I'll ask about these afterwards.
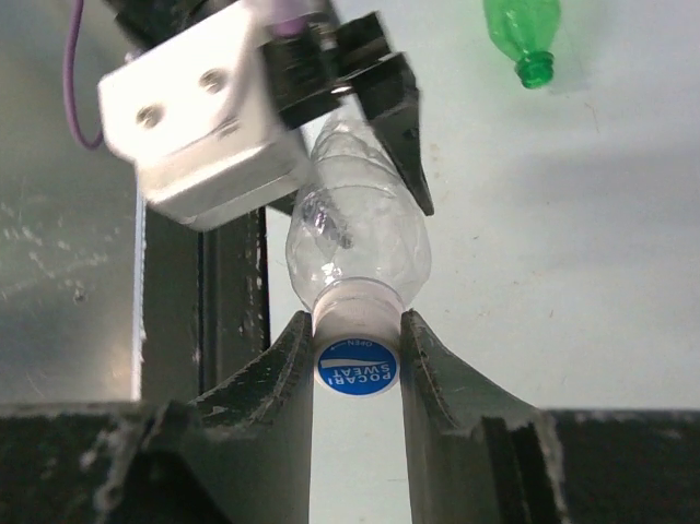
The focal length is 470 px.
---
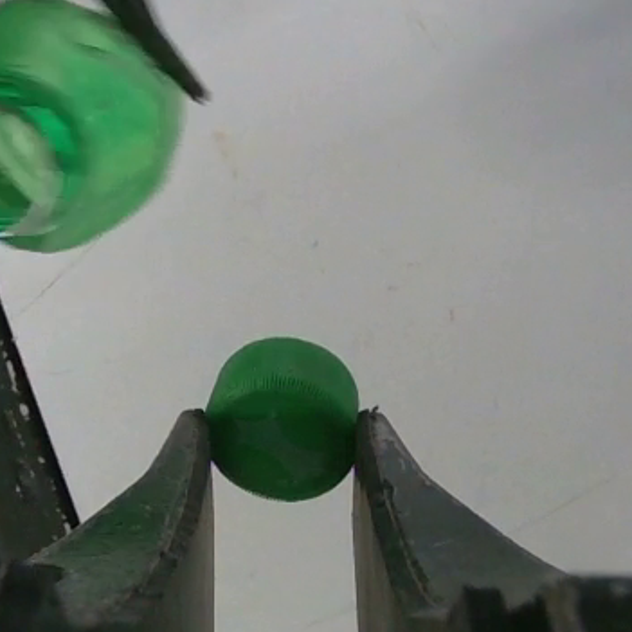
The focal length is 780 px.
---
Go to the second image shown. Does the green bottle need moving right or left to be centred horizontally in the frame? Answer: right
